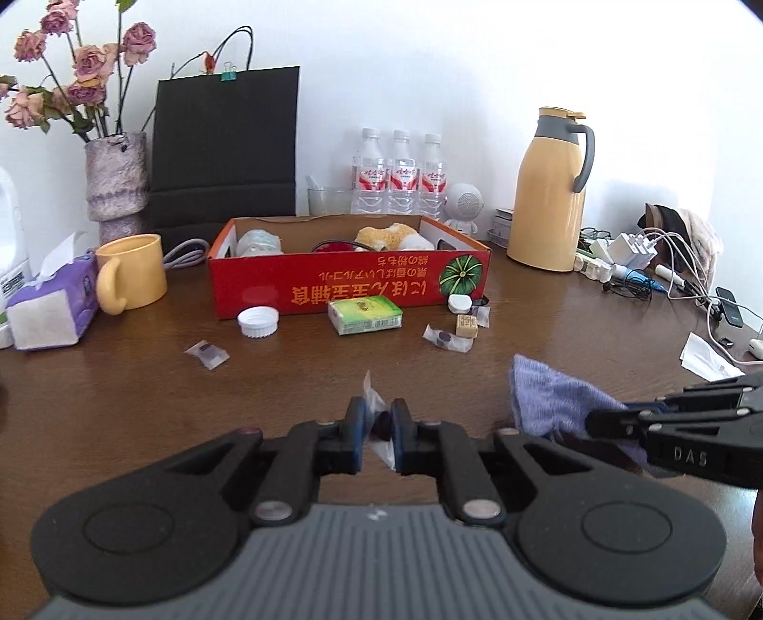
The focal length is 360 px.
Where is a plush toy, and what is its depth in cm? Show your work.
Location: (396, 237)
Edges: (355, 237), (422, 236)
Apparent size = √((422 - 355)² + (237 - 236)²) = 67 px
True size ≈ 10.4 cm
Depth = focal length · true size / apparent size = 360 · 10.4 / 67 = 55.9 cm
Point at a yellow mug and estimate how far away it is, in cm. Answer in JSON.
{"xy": [131, 263], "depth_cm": 35.7}
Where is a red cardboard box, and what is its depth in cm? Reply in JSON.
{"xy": [298, 281], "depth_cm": 37.3}
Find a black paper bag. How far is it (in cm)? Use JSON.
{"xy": [223, 139], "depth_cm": 48.7}
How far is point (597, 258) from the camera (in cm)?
65.7
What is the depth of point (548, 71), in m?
0.651
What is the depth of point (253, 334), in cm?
34.0
